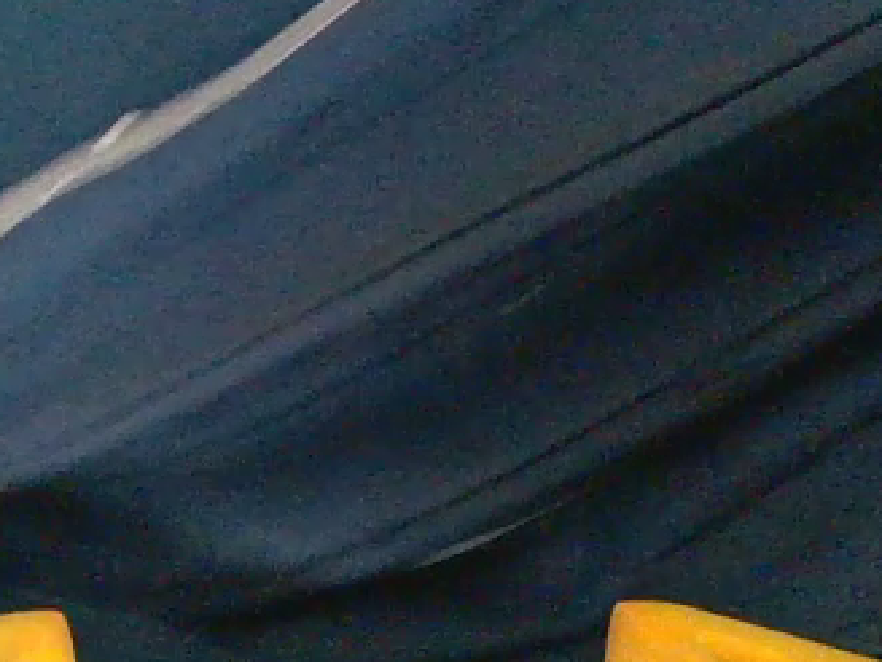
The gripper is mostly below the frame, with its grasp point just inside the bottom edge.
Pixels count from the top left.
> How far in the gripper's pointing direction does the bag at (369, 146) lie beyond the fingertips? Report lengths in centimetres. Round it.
About 9cm, forward only.
